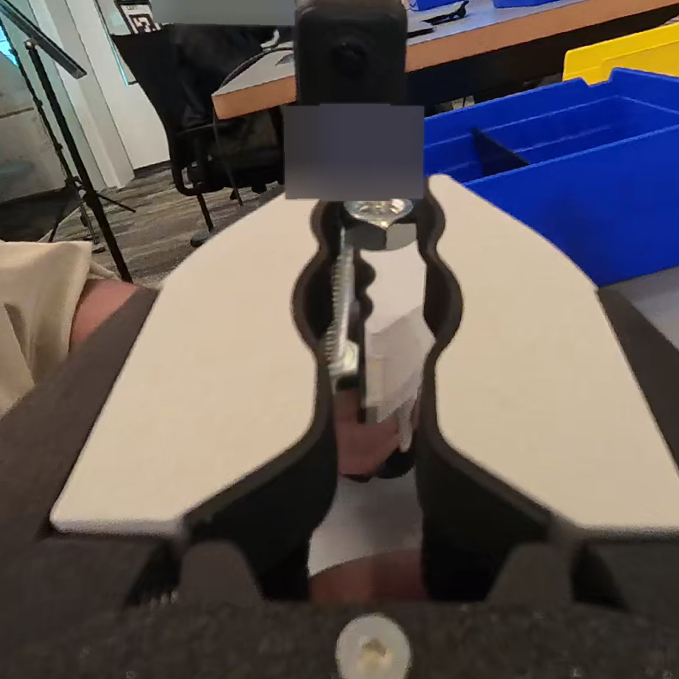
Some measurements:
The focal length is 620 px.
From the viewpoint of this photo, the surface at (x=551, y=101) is 52.1cm away.
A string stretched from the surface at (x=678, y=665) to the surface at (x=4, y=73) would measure 509.1cm.
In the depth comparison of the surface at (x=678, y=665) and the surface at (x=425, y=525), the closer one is the surface at (x=678, y=665).
